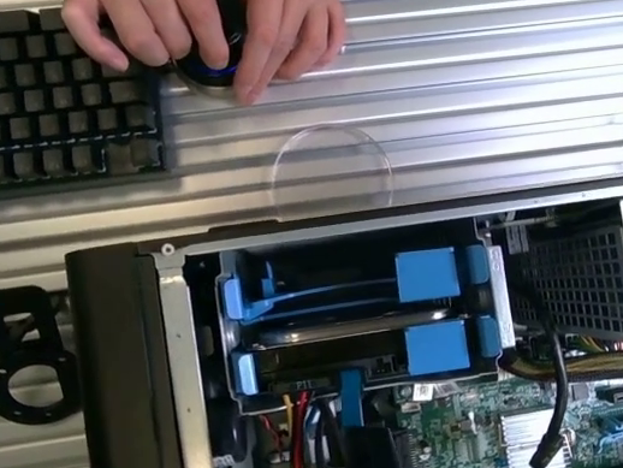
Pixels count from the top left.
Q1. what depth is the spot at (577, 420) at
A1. 0.326 meters

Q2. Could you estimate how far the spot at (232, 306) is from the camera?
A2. 0.190 meters

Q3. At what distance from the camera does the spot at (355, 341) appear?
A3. 0.203 meters

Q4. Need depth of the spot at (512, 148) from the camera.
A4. 0.374 meters

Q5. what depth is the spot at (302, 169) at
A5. 0.368 meters

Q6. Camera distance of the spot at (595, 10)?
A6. 0.389 meters

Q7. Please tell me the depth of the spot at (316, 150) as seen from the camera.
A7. 0.370 meters

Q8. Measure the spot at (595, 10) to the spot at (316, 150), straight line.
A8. 0.262 meters

